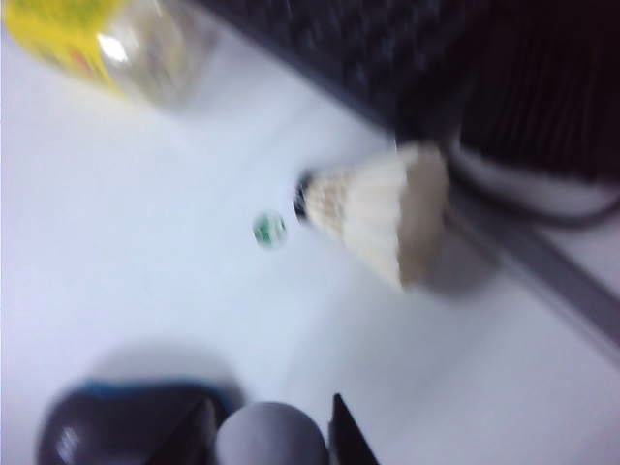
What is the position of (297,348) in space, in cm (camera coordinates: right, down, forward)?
(-0.9, 6.0, 22.7)

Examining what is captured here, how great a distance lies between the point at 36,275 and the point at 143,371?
99 mm

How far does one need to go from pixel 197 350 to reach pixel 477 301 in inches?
5.81

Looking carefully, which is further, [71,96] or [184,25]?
[71,96]

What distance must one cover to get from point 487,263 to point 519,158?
55 millimetres

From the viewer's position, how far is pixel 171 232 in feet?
0.865

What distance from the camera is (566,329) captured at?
20.6cm

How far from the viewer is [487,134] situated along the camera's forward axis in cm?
22.1

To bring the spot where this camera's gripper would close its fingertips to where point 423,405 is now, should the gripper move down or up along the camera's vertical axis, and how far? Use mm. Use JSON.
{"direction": "down", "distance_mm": 45}

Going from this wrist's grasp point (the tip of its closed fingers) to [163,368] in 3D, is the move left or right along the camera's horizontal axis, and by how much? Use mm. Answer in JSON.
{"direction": "left", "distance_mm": 73}

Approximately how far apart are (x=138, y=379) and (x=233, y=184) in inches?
4.75

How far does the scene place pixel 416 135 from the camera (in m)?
0.238

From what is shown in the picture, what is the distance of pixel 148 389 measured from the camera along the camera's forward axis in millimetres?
207

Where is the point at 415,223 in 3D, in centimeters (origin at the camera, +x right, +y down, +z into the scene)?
(4.2, -0.3, 18.5)

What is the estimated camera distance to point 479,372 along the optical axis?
207 millimetres

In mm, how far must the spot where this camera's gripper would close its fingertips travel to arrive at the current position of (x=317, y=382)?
130

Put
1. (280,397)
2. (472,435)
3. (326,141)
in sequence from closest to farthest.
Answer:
(472,435), (280,397), (326,141)

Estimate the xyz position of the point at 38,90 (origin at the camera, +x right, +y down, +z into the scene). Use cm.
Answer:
(-20.2, -10.2, 32.2)

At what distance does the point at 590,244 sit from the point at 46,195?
1.050ft

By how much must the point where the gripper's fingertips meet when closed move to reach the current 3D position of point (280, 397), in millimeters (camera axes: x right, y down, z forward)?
(-9, 46, 125)

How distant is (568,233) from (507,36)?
0.340 feet

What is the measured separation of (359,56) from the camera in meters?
0.242

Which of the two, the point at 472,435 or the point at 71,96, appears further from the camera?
the point at 71,96

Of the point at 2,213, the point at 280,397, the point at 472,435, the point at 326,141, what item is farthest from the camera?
the point at 2,213

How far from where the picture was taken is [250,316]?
0.779 feet

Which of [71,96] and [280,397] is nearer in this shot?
[280,397]

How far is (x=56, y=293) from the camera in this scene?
266mm
